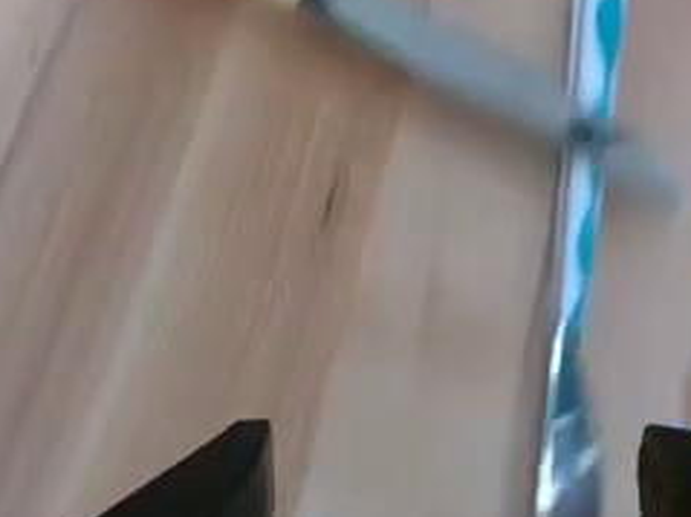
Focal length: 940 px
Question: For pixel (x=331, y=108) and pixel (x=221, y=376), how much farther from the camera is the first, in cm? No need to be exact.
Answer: 3 cm.

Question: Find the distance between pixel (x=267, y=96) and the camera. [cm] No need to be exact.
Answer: 22 cm.

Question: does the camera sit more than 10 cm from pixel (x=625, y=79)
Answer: Yes.

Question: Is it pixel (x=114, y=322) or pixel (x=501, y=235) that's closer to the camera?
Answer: Pixel (x=114, y=322).

